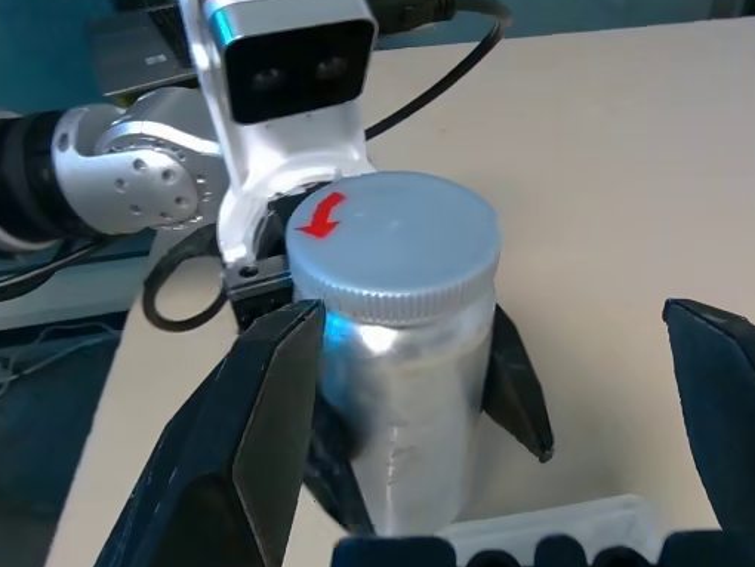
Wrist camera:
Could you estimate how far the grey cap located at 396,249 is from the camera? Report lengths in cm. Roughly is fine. 14 cm, roughly.
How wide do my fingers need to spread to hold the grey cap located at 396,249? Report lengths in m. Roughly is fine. Around 0.05 m, I'd say.
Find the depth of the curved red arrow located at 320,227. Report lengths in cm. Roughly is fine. I'd say 15 cm.
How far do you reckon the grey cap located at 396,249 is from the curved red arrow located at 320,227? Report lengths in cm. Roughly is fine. They're about 2 cm apart.
